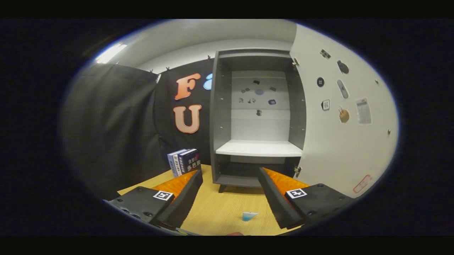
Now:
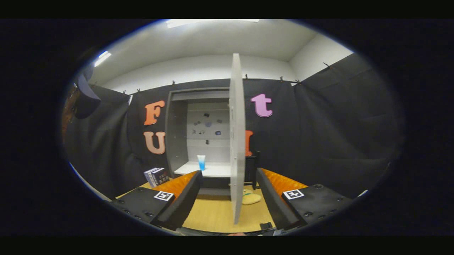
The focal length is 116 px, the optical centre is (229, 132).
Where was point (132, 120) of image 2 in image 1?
[160, 96]
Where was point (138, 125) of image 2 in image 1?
[167, 99]
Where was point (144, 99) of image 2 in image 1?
[175, 75]
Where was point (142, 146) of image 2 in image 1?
[169, 125]
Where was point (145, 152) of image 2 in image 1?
[173, 132]
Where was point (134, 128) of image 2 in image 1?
[162, 105]
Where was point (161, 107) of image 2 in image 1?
[196, 80]
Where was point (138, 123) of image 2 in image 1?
[168, 97]
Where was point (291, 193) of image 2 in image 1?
on the gripper
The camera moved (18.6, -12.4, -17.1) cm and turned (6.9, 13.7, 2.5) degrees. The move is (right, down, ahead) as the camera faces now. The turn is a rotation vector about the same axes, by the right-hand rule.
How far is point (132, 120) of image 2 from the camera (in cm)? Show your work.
In image 1: (160, 96)
Lens distortion: too large to triangulate
Depth by eye ≈ 110.1 cm
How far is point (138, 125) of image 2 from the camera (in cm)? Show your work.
In image 1: (167, 99)
Lens distortion: too large to triangulate
Depth by eye ≈ 110.2 cm
